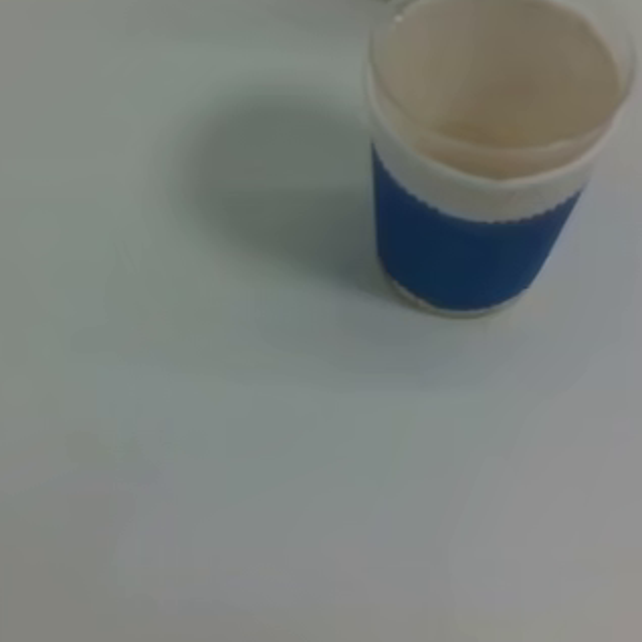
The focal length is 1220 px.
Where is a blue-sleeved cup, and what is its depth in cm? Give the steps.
Position in the image: (501, 63)
Endpoints: (367, 82), (583, 186)
Size in the image = √((583 - 367)² + (186 - 82)²) = 240 px
True size ≈ 6.8 cm
Distance from the camera = focal length × true size / size in the image = 1220 × 6.8 / 240 = 34.6 cm
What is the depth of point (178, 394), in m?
0.40
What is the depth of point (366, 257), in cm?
42.8
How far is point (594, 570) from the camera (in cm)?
36.1
